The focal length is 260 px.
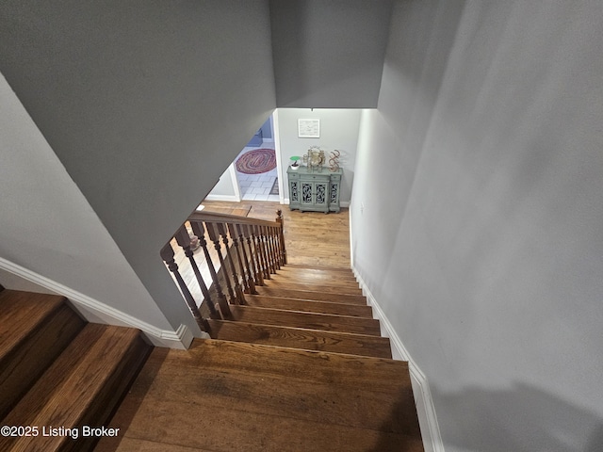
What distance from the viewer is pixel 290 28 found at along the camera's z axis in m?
2.15

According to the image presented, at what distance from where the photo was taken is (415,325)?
130 centimetres

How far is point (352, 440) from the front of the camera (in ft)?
3.61

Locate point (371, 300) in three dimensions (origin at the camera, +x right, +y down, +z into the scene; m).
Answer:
(0.64, 0.68, 2.37)

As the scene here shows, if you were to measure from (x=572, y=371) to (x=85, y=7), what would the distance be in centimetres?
133

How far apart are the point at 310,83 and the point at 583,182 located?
236cm

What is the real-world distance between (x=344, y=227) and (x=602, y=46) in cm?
426

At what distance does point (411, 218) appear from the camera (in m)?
1.35

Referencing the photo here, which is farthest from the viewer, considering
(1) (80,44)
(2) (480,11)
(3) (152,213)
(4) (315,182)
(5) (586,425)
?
(4) (315,182)

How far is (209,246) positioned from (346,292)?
81.6 inches

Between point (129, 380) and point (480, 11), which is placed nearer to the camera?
point (480, 11)

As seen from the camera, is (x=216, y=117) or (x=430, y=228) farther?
(x=216, y=117)

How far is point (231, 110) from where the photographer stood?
64.2 inches

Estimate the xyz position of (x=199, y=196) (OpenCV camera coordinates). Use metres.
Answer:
(-0.53, -0.15, 1.35)

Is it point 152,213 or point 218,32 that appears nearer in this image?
point 152,213

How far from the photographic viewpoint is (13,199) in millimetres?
772

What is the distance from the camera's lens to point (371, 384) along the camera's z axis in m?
1.29

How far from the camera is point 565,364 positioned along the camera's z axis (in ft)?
1.58

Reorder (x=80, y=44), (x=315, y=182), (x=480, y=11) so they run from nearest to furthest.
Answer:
1. (x=80, y=44)
2. (x=480, y=11)
3. (x=315, y=182)

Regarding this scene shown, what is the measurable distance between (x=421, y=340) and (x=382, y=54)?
219 cm

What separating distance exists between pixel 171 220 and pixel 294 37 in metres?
1.96

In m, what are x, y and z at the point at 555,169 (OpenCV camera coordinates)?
(0.49, -0.11, 0.50)

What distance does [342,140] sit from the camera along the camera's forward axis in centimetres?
439
